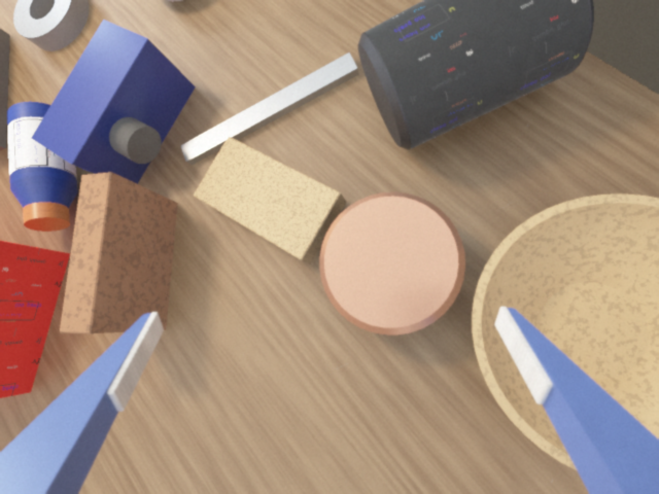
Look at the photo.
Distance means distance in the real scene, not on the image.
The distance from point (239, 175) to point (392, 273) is 133 millimeters.
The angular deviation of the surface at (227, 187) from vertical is 90°.
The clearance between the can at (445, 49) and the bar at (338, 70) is 21 millimeters.
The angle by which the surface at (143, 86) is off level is 90°.
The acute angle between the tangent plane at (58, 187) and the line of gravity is 13°.
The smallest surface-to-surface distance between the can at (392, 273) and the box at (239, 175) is 9 millimeters.
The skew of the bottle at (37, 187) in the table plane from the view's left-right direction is 76°.
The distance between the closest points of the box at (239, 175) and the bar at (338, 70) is 8 millimeters.
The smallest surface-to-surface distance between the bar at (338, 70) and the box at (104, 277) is 33 millimeters.
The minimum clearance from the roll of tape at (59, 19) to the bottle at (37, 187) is 93 millimeters.
